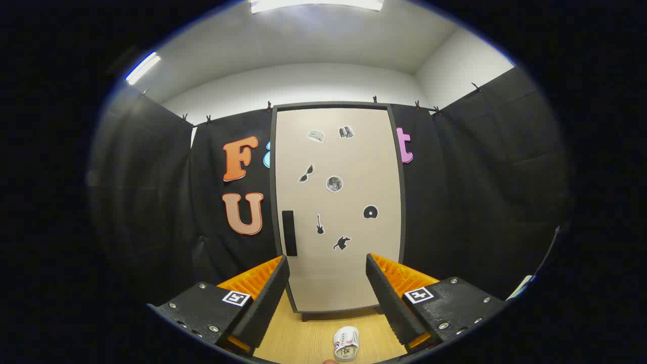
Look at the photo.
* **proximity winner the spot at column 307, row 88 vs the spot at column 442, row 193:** the spot at column 442, row 193
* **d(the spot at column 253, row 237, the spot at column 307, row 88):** 139.1 cm
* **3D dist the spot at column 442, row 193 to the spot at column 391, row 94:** 108.4 cm
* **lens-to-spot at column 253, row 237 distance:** 96.4 cm
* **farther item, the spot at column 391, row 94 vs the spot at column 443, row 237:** the spot at column 391, row 94
